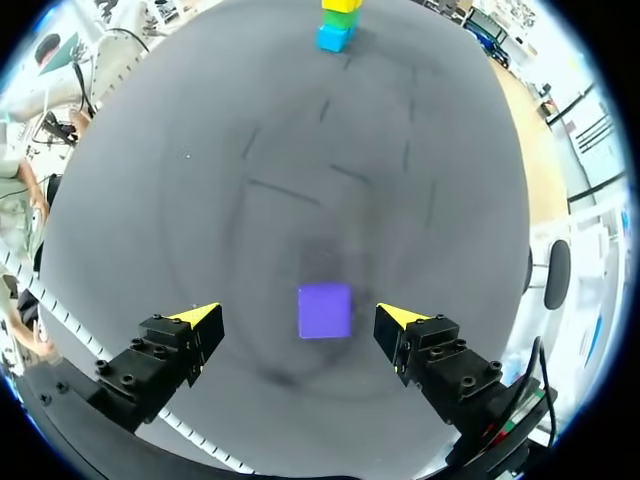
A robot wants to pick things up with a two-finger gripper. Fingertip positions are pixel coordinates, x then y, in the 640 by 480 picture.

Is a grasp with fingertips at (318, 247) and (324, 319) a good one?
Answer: No

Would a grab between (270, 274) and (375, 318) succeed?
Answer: Yes

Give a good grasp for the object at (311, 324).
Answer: [[283, 305], [359, 303]]

